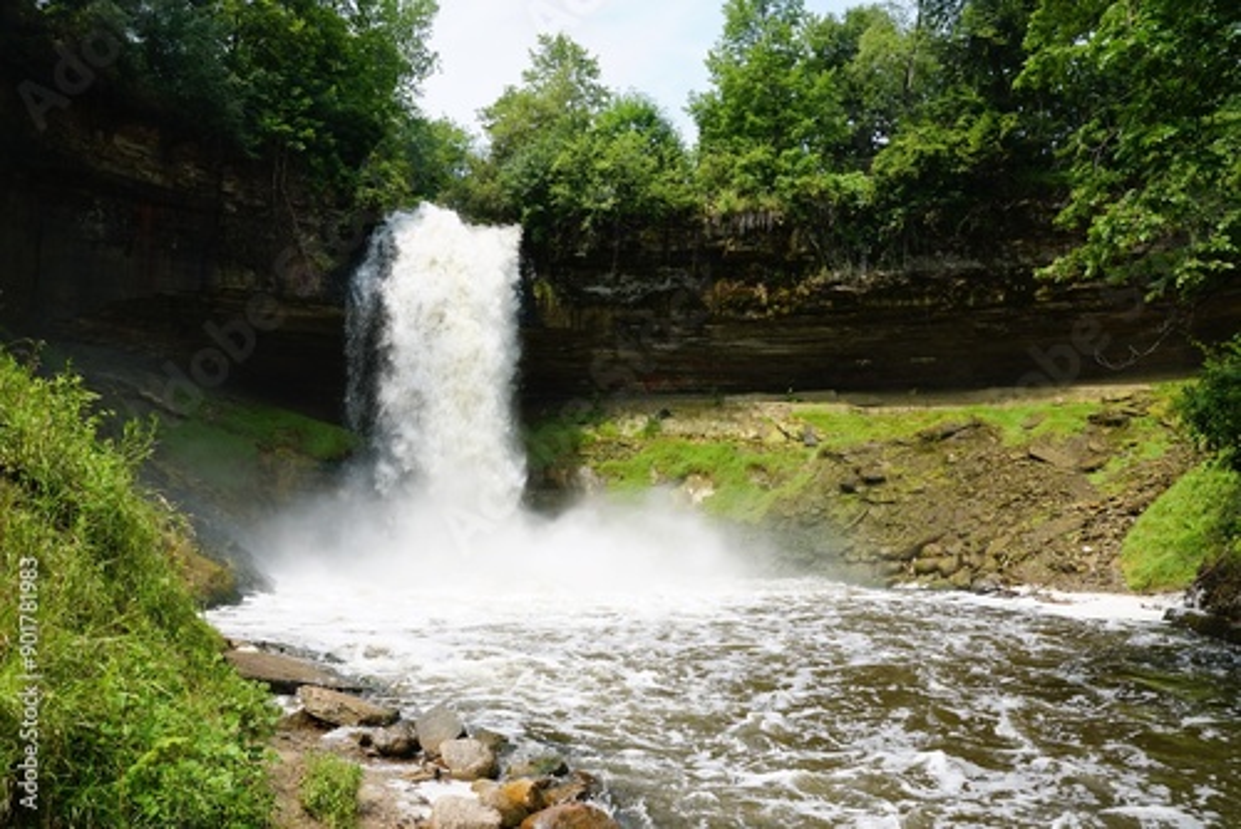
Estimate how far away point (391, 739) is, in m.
5.648
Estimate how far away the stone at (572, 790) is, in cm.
516.4
